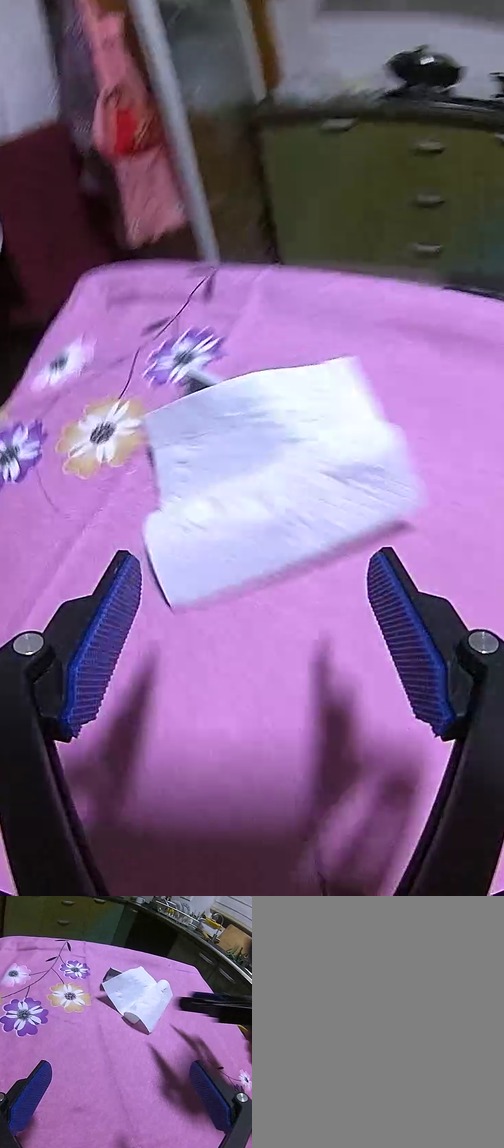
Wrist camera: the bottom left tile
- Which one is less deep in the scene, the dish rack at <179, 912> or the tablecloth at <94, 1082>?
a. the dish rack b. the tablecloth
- b
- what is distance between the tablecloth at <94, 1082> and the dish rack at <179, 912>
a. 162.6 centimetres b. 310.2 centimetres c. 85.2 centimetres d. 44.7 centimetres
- a
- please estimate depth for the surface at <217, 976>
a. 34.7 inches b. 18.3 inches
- a
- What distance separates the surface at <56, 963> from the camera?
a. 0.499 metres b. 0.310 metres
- b
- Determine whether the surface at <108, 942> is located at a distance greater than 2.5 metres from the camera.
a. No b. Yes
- a
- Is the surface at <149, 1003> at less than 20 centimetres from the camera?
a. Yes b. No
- b
